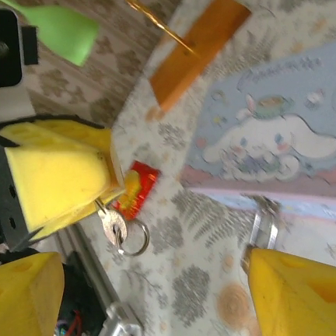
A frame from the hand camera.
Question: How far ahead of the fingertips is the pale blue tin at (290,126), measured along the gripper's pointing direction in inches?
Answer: 5.9 inches

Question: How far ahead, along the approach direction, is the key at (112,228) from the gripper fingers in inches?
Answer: 1.2 inches

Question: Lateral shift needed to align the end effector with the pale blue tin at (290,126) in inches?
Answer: 4.2 inches to the right

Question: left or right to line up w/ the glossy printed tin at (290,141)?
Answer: right

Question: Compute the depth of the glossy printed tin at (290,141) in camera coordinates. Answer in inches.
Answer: 9.0 inches

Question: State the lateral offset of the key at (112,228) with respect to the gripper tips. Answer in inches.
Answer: 0.7 inches to the left

